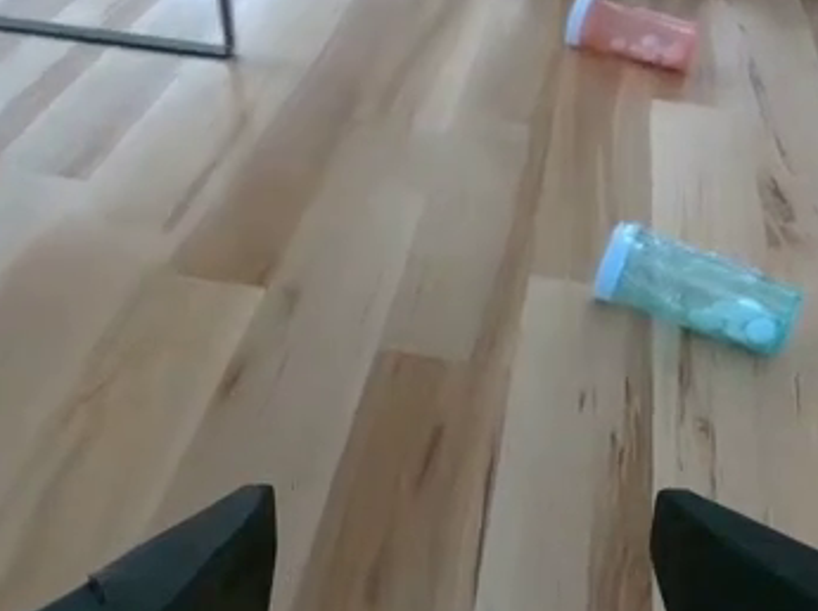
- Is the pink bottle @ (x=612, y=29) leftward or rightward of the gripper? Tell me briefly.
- To line up with the pink bottle @ (x=612, y=29), the gripper must shift right.
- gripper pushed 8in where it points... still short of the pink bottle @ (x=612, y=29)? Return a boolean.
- true
